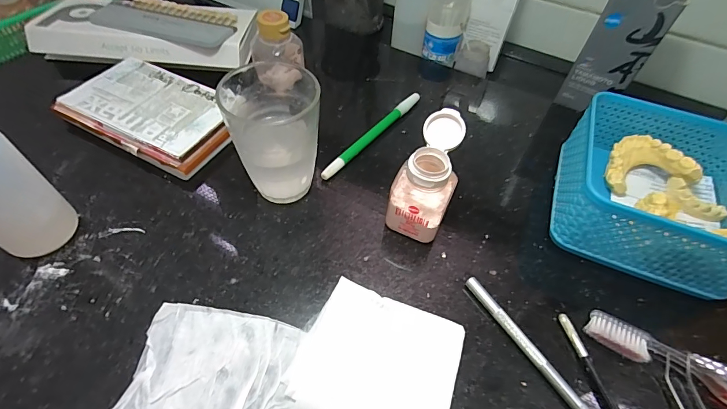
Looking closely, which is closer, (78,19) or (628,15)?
(628,15)

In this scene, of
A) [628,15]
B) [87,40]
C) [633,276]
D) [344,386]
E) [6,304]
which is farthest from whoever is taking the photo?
[87,40]

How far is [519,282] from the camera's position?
0.28 meters

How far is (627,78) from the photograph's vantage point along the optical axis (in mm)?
357

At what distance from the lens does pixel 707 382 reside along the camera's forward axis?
0.768ft

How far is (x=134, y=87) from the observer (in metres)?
0.35

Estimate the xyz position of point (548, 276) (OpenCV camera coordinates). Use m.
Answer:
(0.137, 0.054, 0.279)

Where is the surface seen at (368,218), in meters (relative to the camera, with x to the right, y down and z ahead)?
(0.004, 0.011, 0.303)

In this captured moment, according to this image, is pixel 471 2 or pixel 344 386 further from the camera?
pixel 471 2

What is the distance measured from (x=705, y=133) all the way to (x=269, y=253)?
0.36 m

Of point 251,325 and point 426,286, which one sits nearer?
point 251,325

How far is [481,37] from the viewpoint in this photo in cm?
43.7

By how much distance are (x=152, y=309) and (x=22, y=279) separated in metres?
0.10

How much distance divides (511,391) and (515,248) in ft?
0.35

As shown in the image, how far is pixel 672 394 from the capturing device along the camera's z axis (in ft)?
0.75

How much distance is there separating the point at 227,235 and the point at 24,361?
13.6 centimetres

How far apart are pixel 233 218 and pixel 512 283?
0.22 m

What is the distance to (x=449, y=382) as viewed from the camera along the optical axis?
0.23m

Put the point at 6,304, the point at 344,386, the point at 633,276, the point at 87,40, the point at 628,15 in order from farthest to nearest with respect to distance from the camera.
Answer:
the point at 87,40, the point at 628,15, the point at 633,276, the point at 6,304, the point at 344,386

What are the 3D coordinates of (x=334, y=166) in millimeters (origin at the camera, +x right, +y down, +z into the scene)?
(-25, -33, 326)

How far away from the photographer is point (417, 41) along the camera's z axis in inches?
17.59

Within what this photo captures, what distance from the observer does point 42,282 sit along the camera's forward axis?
256 millimetres

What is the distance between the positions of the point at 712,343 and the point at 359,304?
24.3 cm
